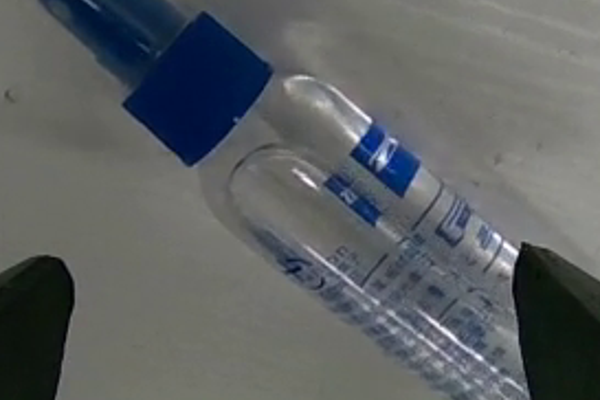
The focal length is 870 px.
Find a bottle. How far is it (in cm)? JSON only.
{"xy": [304, 174], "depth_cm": 15.1}
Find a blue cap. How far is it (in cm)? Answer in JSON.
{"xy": [192, 75], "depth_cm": 14.3}
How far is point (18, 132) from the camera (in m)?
0.176
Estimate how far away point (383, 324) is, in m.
0.161
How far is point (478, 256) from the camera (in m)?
0.164
